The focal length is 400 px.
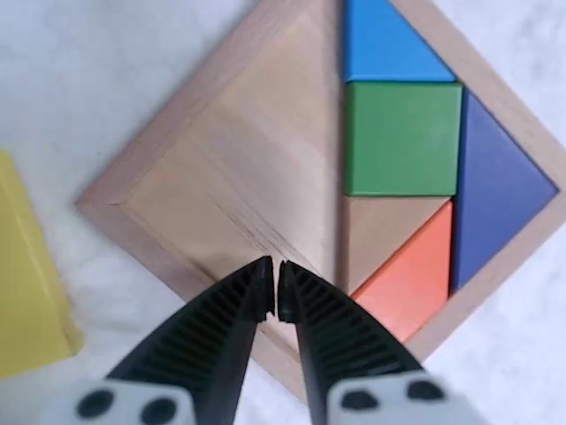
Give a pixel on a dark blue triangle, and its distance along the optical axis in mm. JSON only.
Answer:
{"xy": [495, 189], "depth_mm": 130}

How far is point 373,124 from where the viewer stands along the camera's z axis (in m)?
0.12

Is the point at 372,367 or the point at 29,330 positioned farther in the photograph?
the point at 29,330

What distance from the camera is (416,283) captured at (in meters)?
0.13

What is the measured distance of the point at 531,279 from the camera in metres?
0.14

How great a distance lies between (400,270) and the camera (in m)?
0.13

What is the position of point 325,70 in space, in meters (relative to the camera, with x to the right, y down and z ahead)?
(0.011, -0.046, 0.128)

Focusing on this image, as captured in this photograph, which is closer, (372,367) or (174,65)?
(372,367)

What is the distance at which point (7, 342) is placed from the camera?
12.8cm

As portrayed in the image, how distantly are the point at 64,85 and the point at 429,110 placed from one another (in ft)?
0.37

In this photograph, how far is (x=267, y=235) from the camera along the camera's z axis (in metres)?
0.13

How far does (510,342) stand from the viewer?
5.80 inches

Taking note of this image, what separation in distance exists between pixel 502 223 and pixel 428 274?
29 mm

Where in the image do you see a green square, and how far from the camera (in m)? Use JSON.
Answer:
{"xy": [402, 138], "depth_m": 0.125}

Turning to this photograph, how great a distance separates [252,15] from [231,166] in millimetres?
47

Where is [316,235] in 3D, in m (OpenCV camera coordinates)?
(0.008, 0.008, 0.135)

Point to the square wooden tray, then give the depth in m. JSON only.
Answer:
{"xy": [222, 150], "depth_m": 0.129}

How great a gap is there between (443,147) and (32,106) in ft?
0.42

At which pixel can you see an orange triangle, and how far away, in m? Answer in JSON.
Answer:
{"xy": [411, 279], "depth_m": 0.132}

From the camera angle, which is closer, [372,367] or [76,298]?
[372,367]

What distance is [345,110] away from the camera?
0.419ft
